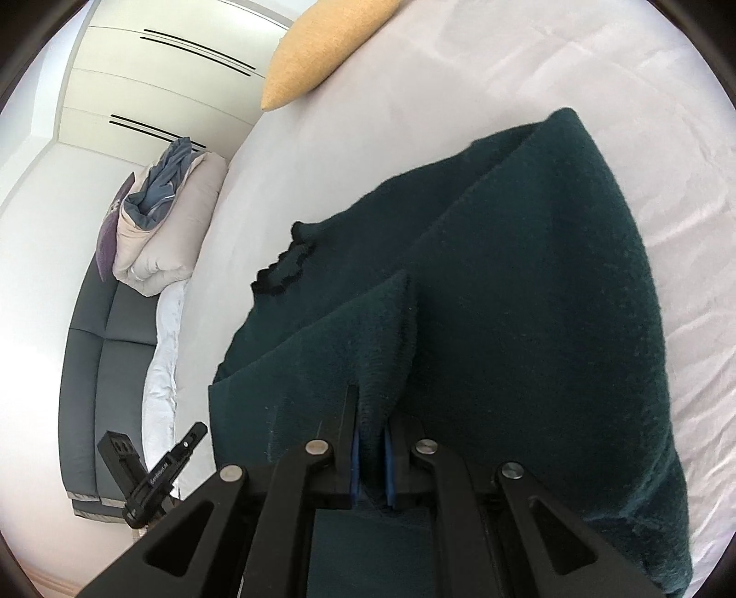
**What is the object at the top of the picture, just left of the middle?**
A yellow pillow

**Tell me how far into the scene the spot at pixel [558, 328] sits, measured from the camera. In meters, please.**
approx. 0.093 m

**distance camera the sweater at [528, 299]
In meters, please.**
approx. 0.103 m

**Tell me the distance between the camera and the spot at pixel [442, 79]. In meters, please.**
approx. 0.176 m

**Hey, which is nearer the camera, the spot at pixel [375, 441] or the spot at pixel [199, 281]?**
the spot at pixel [375, 441]

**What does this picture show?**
A gripper is over a dark green piece of clothing on a bed with a pale sheet, with bedding, a grey headboard and light-coloured cabinets in the background.

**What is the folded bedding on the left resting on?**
The folded bedding is on the bed.

